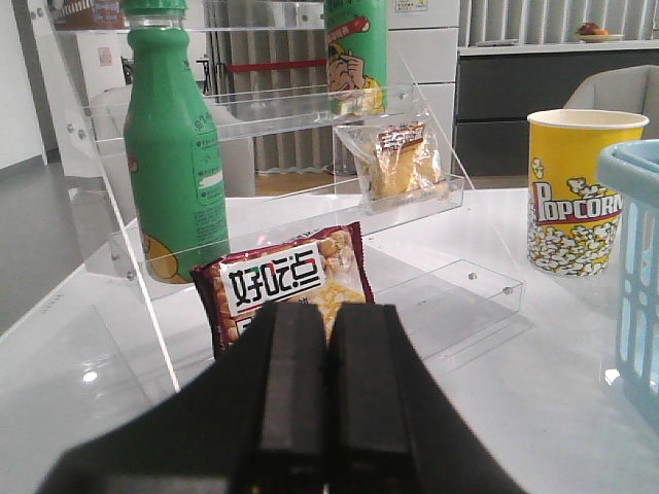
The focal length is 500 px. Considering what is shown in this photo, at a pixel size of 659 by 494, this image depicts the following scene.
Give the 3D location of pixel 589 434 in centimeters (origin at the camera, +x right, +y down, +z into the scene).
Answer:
(18.3, 14.9, 36.0)

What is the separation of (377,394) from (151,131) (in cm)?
30.9

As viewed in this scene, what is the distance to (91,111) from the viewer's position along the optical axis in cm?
42.8

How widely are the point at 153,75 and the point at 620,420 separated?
0.413m

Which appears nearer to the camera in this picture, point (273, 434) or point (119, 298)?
point (273, 434)

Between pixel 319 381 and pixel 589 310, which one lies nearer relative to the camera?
pixel 319 381

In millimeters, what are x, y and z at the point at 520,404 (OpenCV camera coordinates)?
(146, 139, 391)

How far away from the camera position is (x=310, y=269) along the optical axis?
385mm

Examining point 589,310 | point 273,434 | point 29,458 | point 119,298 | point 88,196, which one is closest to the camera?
point 273,434

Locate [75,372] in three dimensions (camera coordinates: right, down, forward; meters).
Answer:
(-0.228, 0.132, 0.456)

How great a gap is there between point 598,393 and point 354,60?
1.228ft

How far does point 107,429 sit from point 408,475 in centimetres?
38.1

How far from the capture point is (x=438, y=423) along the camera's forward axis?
77mm

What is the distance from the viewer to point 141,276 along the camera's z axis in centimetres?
34.7

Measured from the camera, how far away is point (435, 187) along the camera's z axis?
20.50 inches

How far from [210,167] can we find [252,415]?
0.314 meters

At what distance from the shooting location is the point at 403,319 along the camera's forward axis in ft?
1.697

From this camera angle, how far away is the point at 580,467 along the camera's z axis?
33.2 cm

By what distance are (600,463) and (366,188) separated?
301 millimetres

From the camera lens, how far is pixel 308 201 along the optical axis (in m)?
0.905

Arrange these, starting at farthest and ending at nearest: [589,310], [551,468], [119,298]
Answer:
[119,298] → [589,310] → [551,468]

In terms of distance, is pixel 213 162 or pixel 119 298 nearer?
pixel 213 162

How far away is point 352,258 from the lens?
1.346 feet
